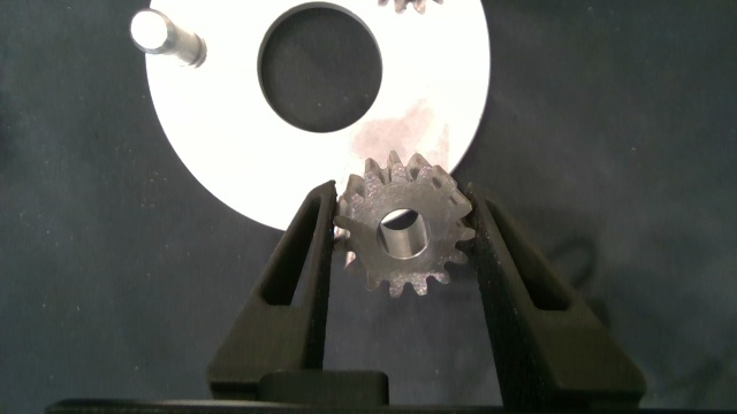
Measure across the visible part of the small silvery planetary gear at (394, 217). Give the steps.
Physical span ≈ 3.9 cm
Opposite edges: (351, 175), (446, 269)
Span in pixels = √((446 − 351)² + (269 − 175)²) = 134 px
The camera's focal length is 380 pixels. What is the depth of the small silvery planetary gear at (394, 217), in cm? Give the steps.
Distance = focal length × physical span / span in pixels = 380 × 3.9 / 134 = 11.1 cm
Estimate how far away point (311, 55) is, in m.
0.154
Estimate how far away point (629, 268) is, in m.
0.182
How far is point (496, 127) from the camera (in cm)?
16.6
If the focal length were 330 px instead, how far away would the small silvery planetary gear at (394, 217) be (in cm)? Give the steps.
Distance = focal length × physical span / span in pixels = 330 × 3.9 / 134 = 9.6 cm
